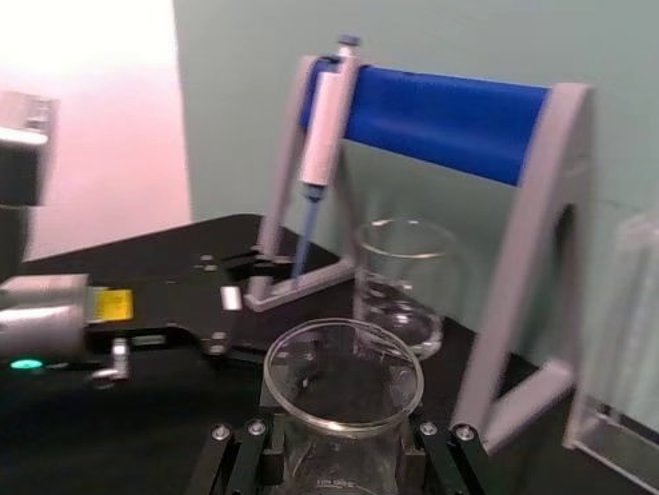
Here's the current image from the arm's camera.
The surface at x=358, y=312 lies at roughly 51.5 centimetres from the camera.
The distance between the lens and the surface at x=518, y=406 is 43.8 centimetres.
In the depth comparison of the surface at x=298, y=339 and the surface at x=580, y=259, the closer one is the surface at x=298, y=339.
The image puts the surface at x=336, y=0 at a depth of 60.3 centimetres.
Along the camera's viewing axis, the surface at x=431, y=86 is 41.4 centimetres out.
